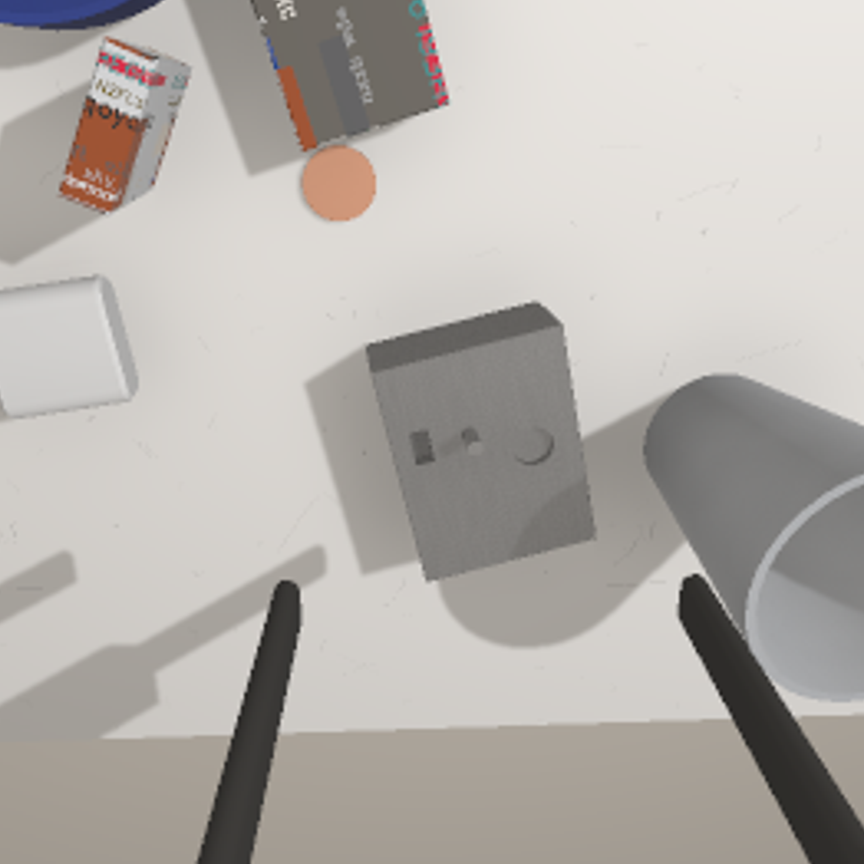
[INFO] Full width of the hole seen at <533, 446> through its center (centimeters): 1.4
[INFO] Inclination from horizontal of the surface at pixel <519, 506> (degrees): 0
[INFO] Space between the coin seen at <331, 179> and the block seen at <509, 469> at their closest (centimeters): 4.4
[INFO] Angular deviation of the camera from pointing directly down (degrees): 26
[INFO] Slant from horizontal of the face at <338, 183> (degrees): 0
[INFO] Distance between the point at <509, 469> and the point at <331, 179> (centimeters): 11.5
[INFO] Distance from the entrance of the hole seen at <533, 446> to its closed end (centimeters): 0.3
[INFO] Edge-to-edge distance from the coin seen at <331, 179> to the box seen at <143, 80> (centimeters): 4.2
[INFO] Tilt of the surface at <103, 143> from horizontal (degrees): 0
